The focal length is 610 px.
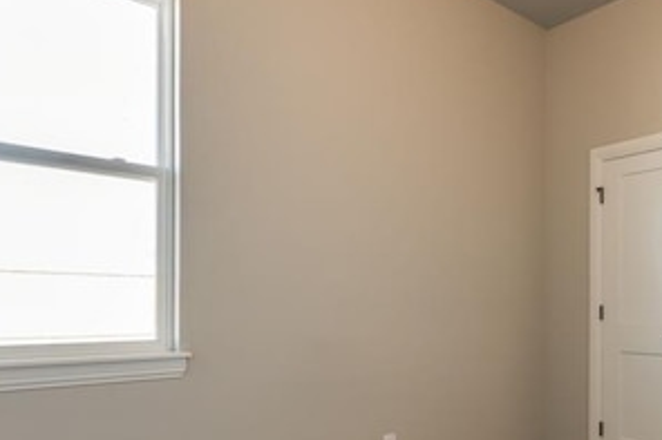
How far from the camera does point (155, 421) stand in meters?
2.56

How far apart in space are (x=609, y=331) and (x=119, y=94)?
9.25 ft

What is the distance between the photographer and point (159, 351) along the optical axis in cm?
263

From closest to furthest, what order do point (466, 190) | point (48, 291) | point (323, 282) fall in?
point (48, 291) → point (323, 282) → point (466, 190)

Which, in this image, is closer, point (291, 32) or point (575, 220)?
point (291, 32)

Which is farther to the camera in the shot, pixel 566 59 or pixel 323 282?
pixel 566 59

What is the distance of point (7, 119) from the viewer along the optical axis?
2520mm

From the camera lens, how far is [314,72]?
3124 mm

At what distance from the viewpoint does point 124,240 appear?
8.79 feet

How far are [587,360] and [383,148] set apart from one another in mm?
1843

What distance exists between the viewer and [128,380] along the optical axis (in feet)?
8.30

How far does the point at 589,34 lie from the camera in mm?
3795

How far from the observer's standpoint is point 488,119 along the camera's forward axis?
3775mm

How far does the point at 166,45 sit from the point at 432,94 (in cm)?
140

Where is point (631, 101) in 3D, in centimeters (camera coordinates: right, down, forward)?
(180, -73, 346)

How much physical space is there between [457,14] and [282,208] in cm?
168

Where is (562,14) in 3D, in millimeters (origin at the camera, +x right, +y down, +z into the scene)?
(1502, -1324, 3887)

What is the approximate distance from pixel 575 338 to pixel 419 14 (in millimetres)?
2163

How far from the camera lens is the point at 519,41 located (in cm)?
400

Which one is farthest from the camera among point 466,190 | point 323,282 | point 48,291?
point 466,190

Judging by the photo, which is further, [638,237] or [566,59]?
[566,59]

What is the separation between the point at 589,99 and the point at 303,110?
189 centimetres

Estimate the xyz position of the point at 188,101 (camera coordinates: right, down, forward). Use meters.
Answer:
(-0.53, -0.46, 2.79)
